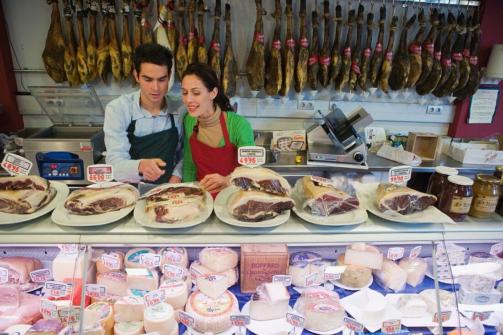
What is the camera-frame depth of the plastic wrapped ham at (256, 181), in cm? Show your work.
Edge pixels: (229, 176), (290, 185)
Actual size across the line of sight ~ 28.8 cm
Apparent size = sqrt((290 - 229)**2 + (185 - 176)**2) = 62 px
Focal length ~ 320 px
Depth = focal length * actual size / apparent size = 320 * 28.8 / 62 = 148.6 cm
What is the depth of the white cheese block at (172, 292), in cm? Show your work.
Edge pixels: (158, 288), (187, 288)
Actual size across the line of sight ~ 15.8 cm
Apparent size = 187 - 158 = 29 px
Depth = focal length * actual size / apparent size = 320 * 15.8 / 29 = 174.3 cm
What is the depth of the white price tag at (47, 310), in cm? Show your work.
Edge pixels: (48, 299), (48, 318)
Actual size across the line of sight ~ 9.6 cm
Apparent size = 318 - 299 = 19 px
Depth = focal length * actual size / apparent size = 320 * 9.6 / 19 = 161.7 cm
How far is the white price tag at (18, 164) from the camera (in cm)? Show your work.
Edge pixels: (3, 159), (29, 172)
Actual size across the line of sight ~ 13.5 cm
Apparent size = sqrt((29 - 3)**2 + (172 - 159)**2) = 29 px
Depth = focal length * actual size / apparent size = 320 * 13.5 / 29 = 149.0 cm
